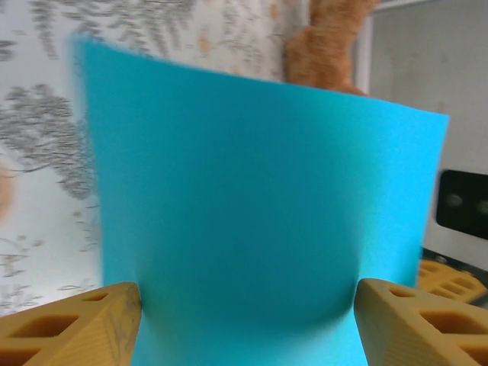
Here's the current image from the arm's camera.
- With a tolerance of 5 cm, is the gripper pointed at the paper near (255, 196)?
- yes
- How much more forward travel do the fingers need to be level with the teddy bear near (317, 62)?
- Looks like 346 mm.
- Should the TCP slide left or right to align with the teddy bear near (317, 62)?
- For the teddy bear near (317, 62), it's right.
